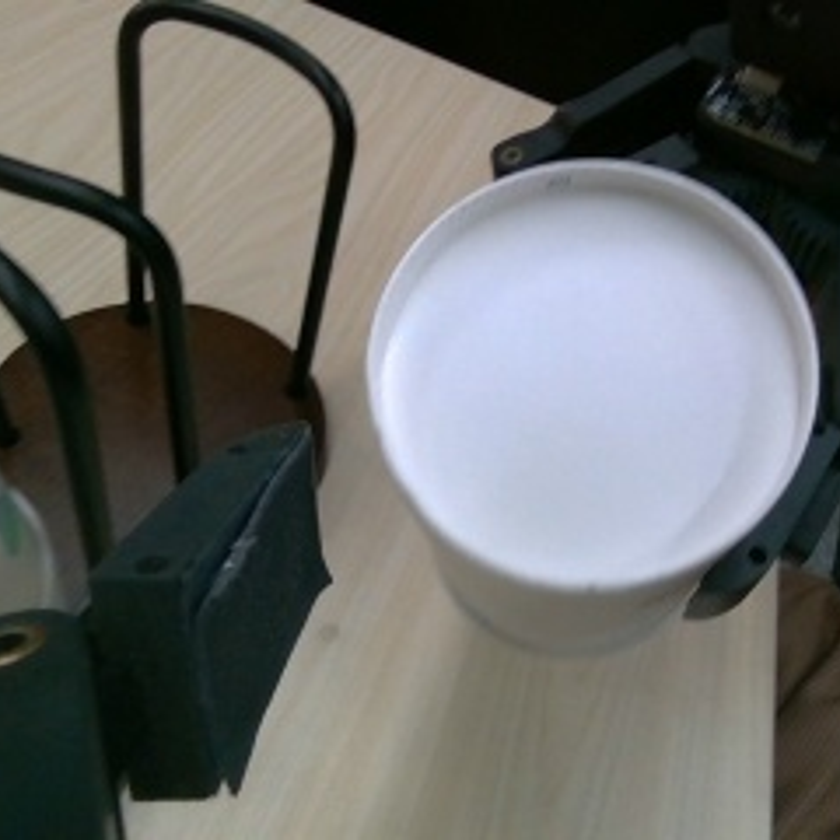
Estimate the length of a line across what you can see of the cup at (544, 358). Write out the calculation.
Actual size: about 5.1 cm
Endpoints: (415, 242), (740, 534)
Apparent size = sqrt((740 - 415)^2 + (534 - 242)^2) = 437 px
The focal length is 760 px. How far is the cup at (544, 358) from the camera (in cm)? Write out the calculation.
Distance from the camera = focal length * actual size / apparent size = 760 * 5.1 / 437 = 8.9 cm
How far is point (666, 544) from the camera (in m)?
0.084
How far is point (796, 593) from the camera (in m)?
0.374
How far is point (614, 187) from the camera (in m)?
0.094
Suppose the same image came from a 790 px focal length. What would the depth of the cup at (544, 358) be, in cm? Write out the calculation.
Distance from the camera = focal length * actual size / apparent size = 790 * 5.1 / 437 = 9.2 cm
